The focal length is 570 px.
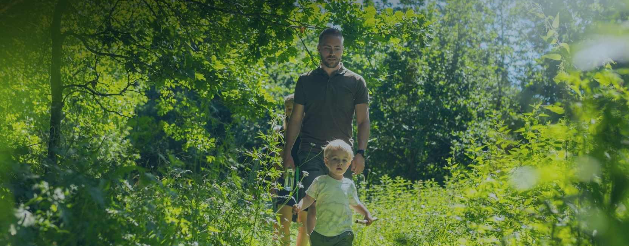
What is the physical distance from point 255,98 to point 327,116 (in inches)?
96.4

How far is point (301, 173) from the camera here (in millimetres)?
5022

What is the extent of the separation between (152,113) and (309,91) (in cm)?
2966

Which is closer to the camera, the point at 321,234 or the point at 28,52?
the point at 321,234

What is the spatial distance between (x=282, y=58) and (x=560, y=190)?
448 cm

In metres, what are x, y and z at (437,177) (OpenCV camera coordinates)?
(5.19, 2.29, 24.12)

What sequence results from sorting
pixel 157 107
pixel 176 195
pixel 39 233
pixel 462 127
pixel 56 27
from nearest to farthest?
pixel 39 233
pixel 176 195
pixel 56 27
pixel 157 107
pixel 462 127

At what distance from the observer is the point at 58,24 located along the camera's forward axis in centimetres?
508

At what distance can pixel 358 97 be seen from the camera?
5.04 meters

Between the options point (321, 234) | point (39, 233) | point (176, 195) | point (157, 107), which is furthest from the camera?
point (157, 107)

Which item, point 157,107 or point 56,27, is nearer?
point 56,27

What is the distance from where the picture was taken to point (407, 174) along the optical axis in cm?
2413

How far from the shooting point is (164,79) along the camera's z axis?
5048 mm

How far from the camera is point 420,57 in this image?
23.6 m

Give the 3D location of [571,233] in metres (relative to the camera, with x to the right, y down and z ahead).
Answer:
(0.92, 0.39, 2.03)

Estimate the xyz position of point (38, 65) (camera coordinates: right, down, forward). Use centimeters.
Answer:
(-277, -58, 579)

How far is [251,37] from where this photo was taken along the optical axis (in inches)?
238

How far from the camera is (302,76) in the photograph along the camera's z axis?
16.7ft

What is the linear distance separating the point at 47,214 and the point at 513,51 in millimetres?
27264

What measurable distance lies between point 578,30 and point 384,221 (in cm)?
2226

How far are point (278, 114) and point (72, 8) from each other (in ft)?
9.64

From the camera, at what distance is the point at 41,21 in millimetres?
5668
